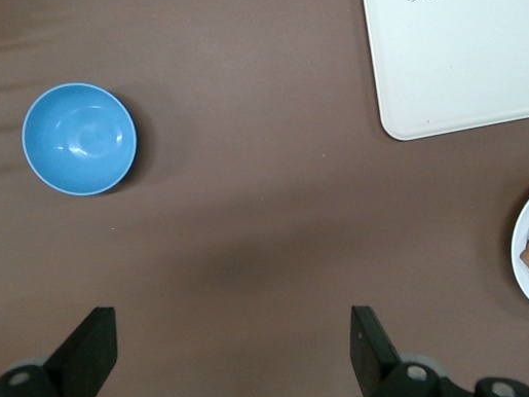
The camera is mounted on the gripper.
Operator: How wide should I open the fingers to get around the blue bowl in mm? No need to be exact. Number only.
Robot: 130
